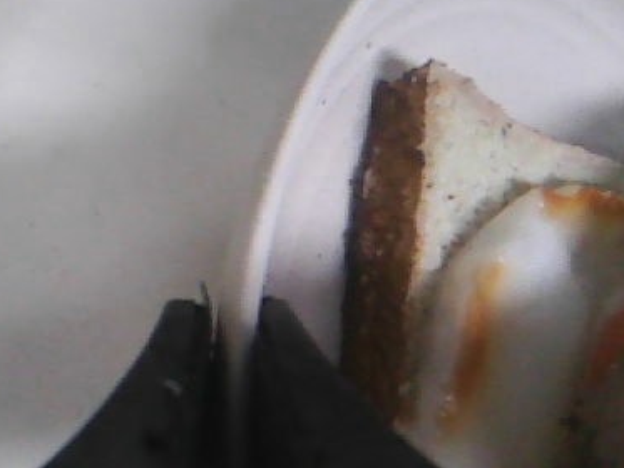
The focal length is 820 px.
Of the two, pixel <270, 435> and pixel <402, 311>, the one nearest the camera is pixel <270, 435>.
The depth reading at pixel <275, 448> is 9.4 cm.
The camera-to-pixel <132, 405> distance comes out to 8.9 cm.
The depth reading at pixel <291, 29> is 21.5 cm.
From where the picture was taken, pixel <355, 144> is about 17.2 cm away.
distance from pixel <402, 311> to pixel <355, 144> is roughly 3.6 cm
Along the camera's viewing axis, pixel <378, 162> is 17.0 cm out.
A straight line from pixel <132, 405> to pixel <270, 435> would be 1.7 cm long.
